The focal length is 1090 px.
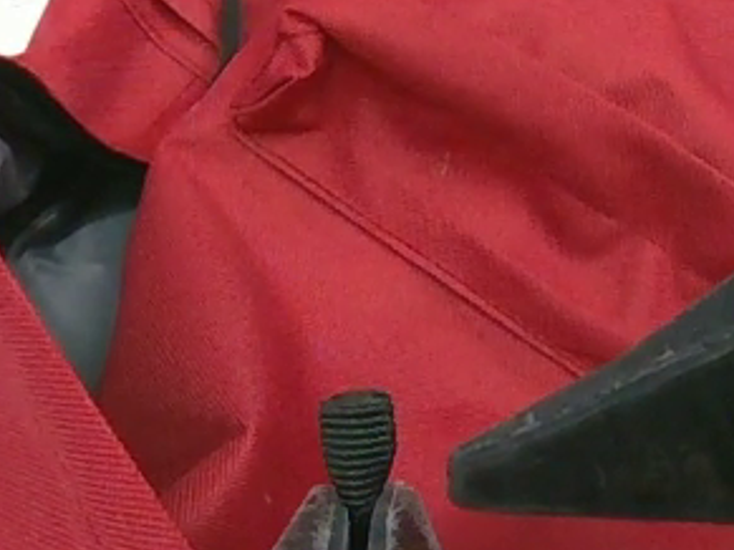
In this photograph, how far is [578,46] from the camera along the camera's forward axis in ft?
1.013

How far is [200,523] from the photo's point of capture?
22.2 cm

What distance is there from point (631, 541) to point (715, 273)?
78 mm

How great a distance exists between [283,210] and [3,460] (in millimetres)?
141

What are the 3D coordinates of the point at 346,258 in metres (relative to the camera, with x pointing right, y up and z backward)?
(-0.005, 0.004, -0.311)

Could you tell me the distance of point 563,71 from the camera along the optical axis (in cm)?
30.5

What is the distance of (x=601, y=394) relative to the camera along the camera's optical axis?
16.8 centimetres

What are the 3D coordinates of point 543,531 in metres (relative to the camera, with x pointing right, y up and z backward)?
(0.046, -0.066, -0.275)

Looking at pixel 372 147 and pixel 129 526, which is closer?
pixel 129 526

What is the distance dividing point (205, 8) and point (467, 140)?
0.323 feet

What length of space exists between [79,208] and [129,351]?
63 mm

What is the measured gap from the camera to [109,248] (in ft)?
1.002

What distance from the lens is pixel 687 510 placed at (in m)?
0.185

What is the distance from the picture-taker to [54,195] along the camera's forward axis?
1.002 feet

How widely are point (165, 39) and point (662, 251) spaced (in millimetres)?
162

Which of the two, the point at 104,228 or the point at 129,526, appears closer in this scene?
the point at 129,526

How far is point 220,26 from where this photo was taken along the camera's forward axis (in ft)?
1.136

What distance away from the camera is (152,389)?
0.833 ft

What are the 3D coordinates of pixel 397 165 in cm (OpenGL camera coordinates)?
(0.9, 3.0, -31.3)

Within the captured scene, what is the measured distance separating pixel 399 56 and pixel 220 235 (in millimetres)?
67
